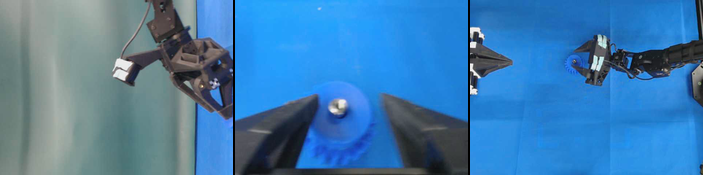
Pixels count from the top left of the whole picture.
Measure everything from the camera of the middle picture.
[INFO] the shaft at column 338, row 106 span across (meters): 0.013
[INFO] Euclidean the gear at column 340, row 120–the shaft at column 338, row 106 (meters): 0.011
